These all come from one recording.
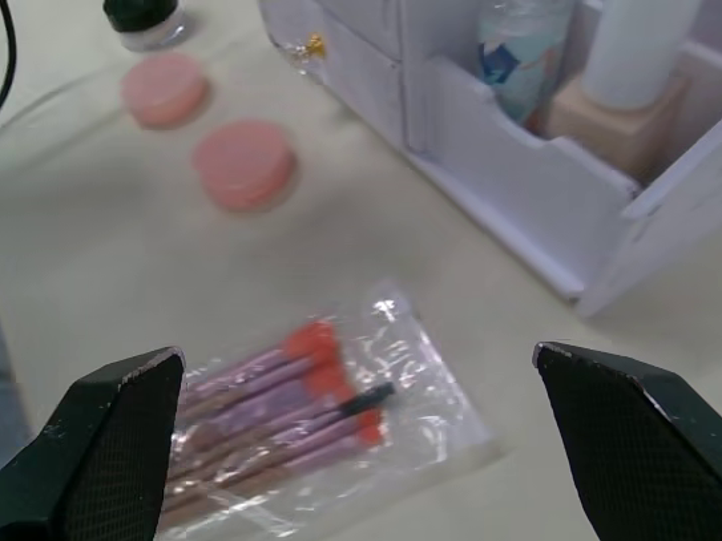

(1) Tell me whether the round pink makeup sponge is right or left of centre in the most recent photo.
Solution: Left.
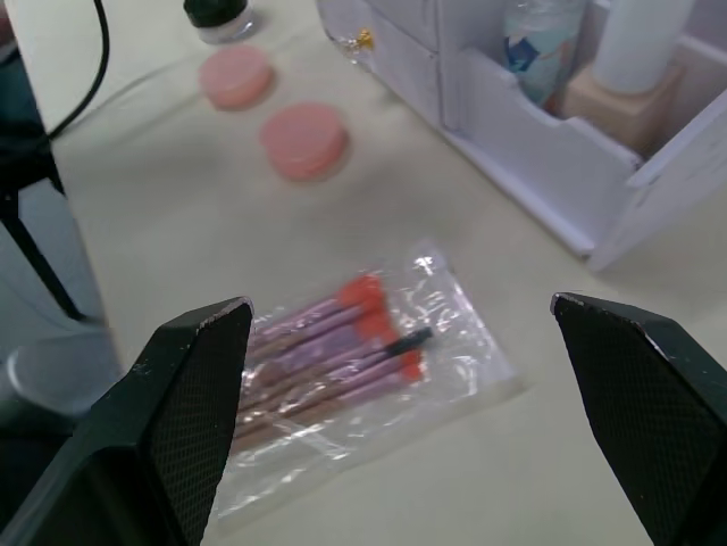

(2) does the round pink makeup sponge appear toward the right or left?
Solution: Left.
